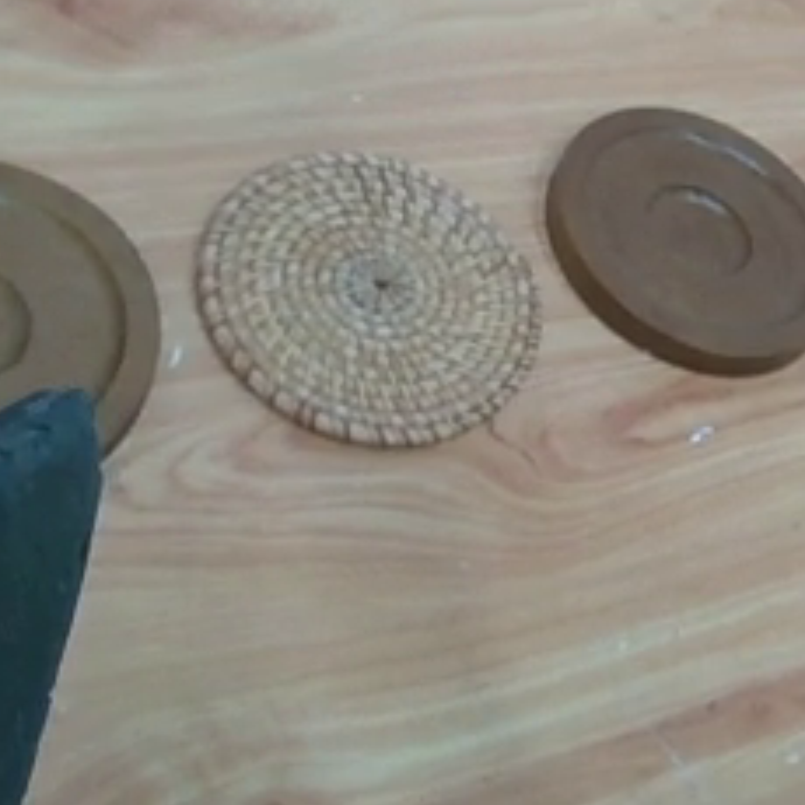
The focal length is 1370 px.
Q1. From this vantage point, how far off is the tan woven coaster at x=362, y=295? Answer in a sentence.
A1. The distance between the lens and the tan woven coaster at x=362, y=295 is 41.8 cm.

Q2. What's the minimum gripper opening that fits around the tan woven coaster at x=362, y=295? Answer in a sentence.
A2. A gripper closing on the tan woven coaster at x=362, y=295 needs an opening of about 10.6 cm.

